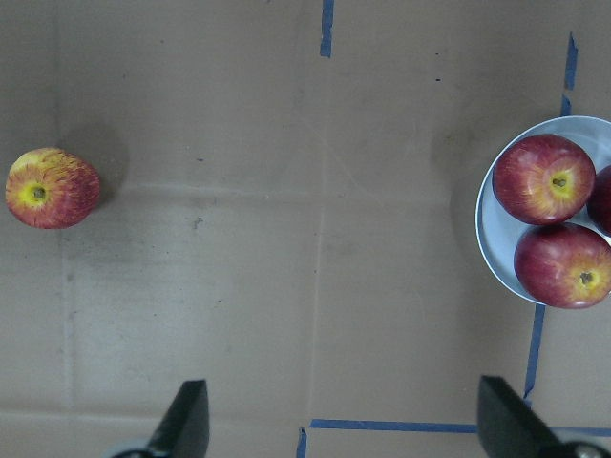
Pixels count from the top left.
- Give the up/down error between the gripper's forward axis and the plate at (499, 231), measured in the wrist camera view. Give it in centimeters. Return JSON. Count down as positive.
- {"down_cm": -3}
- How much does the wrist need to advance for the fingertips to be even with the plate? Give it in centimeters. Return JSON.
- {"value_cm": 27}
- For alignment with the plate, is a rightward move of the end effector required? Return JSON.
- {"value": true}
